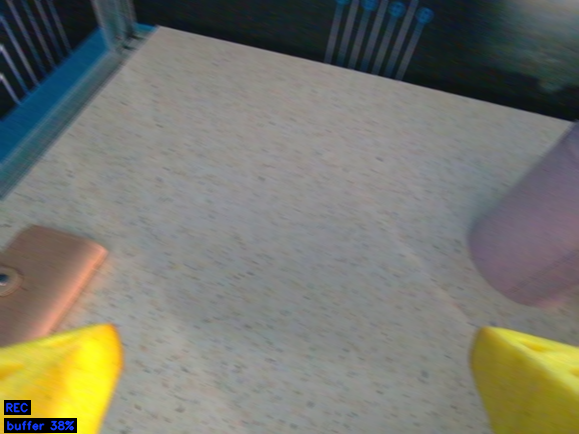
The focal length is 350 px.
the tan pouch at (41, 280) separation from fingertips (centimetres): 25.4
